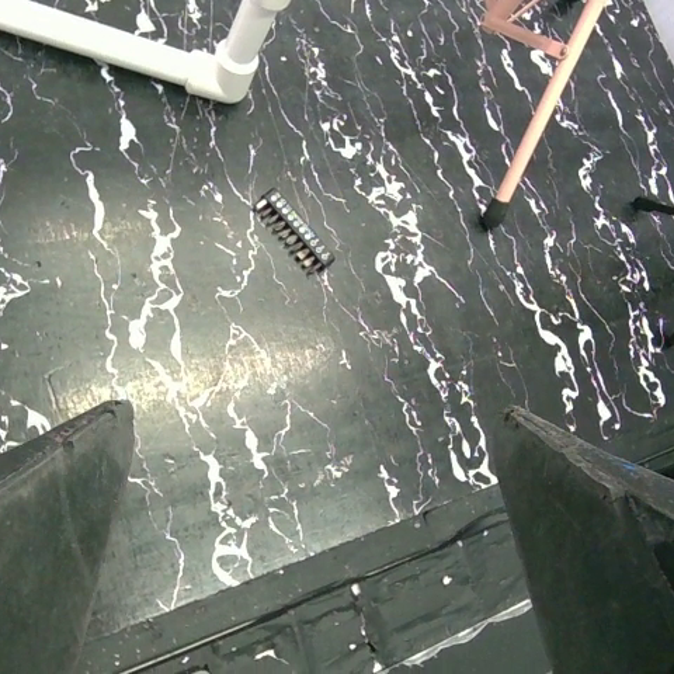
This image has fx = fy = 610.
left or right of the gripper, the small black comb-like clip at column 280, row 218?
left
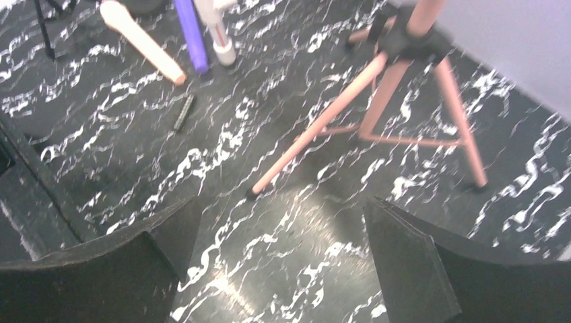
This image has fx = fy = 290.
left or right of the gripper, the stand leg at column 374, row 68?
right
